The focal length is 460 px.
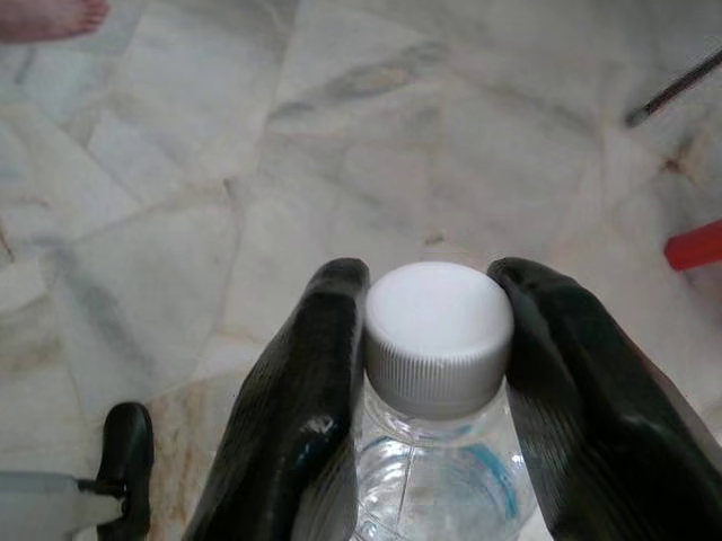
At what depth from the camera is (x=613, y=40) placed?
3.103 feet

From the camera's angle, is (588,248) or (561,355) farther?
(588,248)

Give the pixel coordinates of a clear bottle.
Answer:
(433, 472)

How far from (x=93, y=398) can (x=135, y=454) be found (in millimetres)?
126

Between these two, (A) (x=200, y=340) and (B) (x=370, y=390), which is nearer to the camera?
(B) (x=370, y=390)

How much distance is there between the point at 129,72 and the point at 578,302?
105.9cm

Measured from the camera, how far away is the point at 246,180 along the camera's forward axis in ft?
2.756

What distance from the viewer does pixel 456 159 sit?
34.04 inches

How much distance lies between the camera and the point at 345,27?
0.948 meters

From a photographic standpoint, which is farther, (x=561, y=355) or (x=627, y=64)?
(x=627, y=64)

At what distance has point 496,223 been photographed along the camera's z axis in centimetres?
83.2

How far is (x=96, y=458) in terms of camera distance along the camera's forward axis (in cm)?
67.3

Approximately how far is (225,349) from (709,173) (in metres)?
0.955

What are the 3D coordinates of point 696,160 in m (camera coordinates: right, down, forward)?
(0.658, -0.203, 0.887)

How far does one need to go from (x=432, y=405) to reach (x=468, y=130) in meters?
0.875

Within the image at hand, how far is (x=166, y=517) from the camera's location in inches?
25.33

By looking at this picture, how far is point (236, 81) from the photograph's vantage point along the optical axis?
2.981 feet

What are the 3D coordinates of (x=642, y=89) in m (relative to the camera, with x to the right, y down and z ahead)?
(0.570, -0.351, 0.915)
